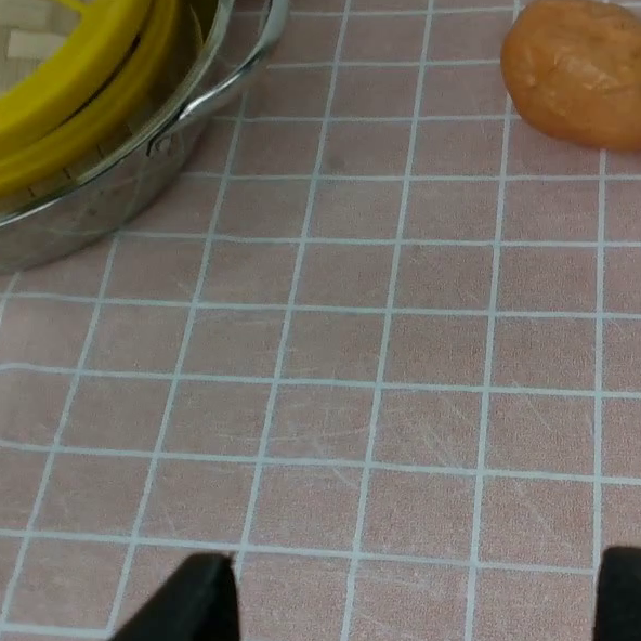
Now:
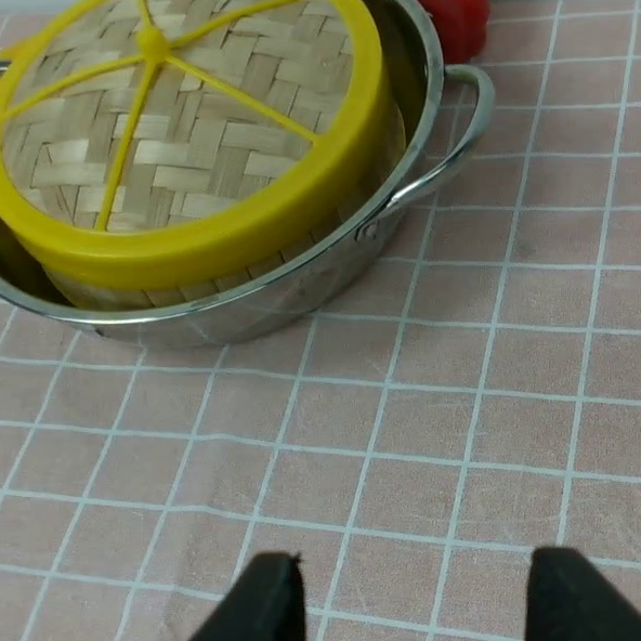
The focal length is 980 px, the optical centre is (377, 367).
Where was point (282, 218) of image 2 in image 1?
[66, 127]
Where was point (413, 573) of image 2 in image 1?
[222, 493]
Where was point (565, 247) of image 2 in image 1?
[374, 158]
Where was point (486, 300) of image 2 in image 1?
[296, 214]
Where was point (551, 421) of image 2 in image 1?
[361, 334]
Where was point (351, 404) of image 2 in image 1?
[156, 325]
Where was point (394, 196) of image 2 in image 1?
[188, 106]
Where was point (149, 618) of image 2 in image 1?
out of view
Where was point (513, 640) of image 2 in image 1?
[324, 554]
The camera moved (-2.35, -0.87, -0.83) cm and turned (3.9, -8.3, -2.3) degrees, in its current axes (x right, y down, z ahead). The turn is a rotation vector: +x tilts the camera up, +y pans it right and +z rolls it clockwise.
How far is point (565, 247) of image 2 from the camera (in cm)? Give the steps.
Same point in image 1: (374, 158)
Lens distortion: small
Corrected for the turn = (374, 158) rotated by (-3.9, 8.3, 2.3) degrees = (523, 228)
Disparity in x = 523 - 565 = -42 px
Pixels from centre = 523 - 377 = 146 px
Depth = (focal length * move right - pixels from centre * move ahead) / disparity = (980 * (-2.35) - 146 * (-0.83)) / (-42) = (-2303 - (-121.18)) / (-42) = -2181.82 / (-42) = 51.9 cm
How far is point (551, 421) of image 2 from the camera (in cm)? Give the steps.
Same point in image 1: (361, 334)
Lens distortion: small
Corrected for the turn = (361, 334) rotated by (-3.9, 8.3, 2.3) degrees = (504, 403)
Disparity in x = 504 - 551 = -47 px
Pixels from centre = 504 - 377 = 127 px
Depth = (focal length * move right - pixels from centre * move ahead) / disparity = (980 * (-2.35) - 127 * (-0.83)) / (-47) = (-2303 - (-105.41)) / (-47) = -2197.59 / (-47) = 46.8 cm
